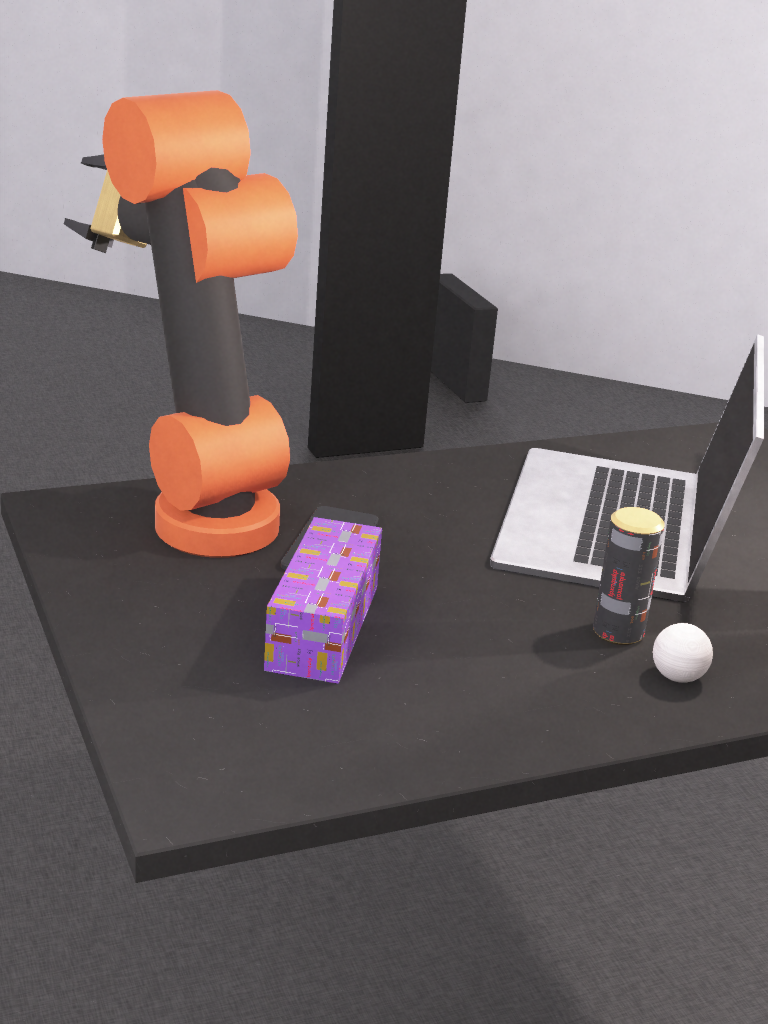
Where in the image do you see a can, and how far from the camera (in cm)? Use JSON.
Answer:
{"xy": [628, 575], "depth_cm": 145.2}

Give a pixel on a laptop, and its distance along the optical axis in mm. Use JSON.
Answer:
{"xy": [591, 488], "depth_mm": 1789}

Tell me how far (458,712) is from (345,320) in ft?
6.978

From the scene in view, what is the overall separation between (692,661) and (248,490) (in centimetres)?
51.0

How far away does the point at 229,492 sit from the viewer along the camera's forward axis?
62.02 inches

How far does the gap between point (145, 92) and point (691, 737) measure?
130.46 inches

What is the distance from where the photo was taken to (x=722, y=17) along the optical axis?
12.052ft

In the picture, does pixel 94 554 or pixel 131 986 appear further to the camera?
pixel 131 986

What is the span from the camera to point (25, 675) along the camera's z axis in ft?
8.586

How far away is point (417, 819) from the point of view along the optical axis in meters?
1.251

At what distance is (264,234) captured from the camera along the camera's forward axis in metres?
1.531

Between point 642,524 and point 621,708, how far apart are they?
18.2 centimetres

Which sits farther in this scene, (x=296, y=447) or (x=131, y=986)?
(x=296, y=447)

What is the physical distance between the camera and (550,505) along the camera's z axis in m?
1.740

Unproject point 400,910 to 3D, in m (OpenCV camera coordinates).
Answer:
(0.024, 0.582, 2.152)

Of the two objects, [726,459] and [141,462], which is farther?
[141,462]

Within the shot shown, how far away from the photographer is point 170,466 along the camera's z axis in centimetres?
158.0

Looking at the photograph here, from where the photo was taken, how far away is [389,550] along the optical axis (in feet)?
5.363

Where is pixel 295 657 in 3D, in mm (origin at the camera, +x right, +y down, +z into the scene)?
(-83, 137, 1385)
